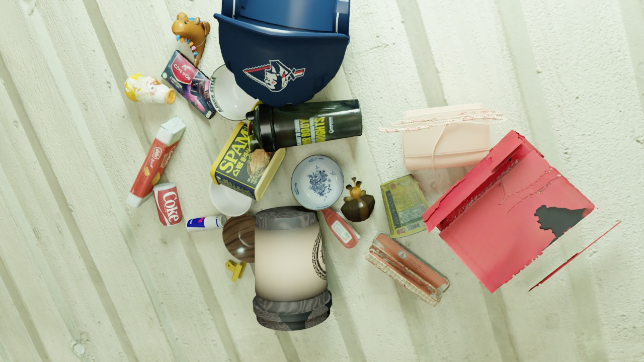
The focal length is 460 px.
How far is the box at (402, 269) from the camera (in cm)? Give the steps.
Edges: (372, 241), (444, 292)
True span: about 18.3 cm
Span in the image = sqrt((444 - 372)^2 + (292 - 241)^2) = 88 px
Distance from the camera = focal length * true span / span in the image = 460 * 18.3 / 88 = 95.7 cm
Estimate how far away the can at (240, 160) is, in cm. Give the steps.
Edges: (246, 124), (212, 181)
True span: about 13.9 cm
Span in the image = sqrt((246 - 212)^2 + (181 - 124)^2) = 66 px
Distance from the camera = focal length * true span / span in the image = 460 * 13.9 / 66 = 96.9 cm
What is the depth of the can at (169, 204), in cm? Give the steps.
Edges: (163, 183), (172, 225)
True span: about 10.3 cm
Span in the image = sqrt((172 - 163)^2 + (225 - 183)^2) = 43 px
Distance from the camera = focal length * true span / span in the image = 460 * 10.3 / 43 = 110.2 cm
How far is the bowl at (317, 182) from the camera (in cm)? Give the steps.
Edges: (317, 154), (317, 210)
True span: about 11.6 cm
Span in the image = 210 - 154 = 56 px
Distance from the camera = focal length * true span / span in the image = 460 * 11.6 / 56 = 95.3 cm
